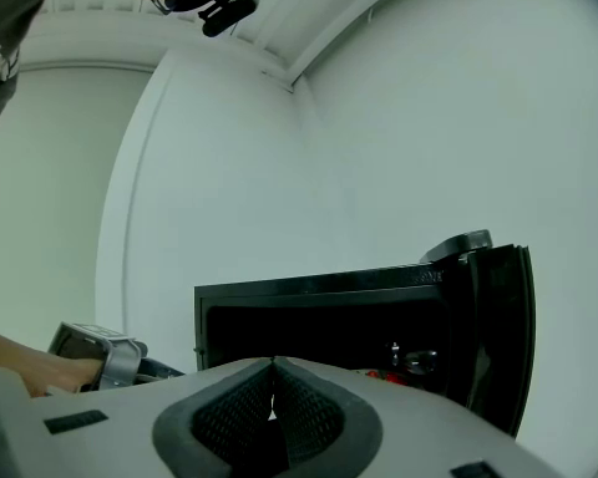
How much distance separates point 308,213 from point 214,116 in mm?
744

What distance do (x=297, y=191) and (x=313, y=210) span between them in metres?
0.148

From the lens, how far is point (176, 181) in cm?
67.4

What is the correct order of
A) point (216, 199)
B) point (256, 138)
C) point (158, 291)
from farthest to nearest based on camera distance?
1. point (256, 138)
2. point (216, 199)
3. point (158, 291)

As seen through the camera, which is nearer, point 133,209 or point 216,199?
point 133,209

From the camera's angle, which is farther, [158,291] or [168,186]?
[168,186]

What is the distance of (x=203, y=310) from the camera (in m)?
0.260

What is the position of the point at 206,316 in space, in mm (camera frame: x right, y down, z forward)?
(-143, 119, 254)

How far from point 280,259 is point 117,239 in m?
0.670

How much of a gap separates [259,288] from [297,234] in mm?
755

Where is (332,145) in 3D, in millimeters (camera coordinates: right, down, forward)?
(206, -574, 1117)

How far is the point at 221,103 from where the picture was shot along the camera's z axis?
93.6 centimetres

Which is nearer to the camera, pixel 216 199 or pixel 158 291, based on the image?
pixel 158 291

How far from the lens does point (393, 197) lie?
0.846 metres

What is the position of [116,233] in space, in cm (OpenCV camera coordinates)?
(-62.2, -4.1, 48.2)

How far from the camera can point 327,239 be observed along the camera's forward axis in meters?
1.046

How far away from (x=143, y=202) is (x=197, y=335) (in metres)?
0.606

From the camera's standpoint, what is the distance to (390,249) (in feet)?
2.727

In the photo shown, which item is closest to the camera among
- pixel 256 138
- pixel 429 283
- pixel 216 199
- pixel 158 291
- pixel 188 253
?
pixel 429 283

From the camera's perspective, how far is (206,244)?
682 millimetres

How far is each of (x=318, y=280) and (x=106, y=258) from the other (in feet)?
2.292

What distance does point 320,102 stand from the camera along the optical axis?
1219mm

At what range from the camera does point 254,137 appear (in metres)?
1.006
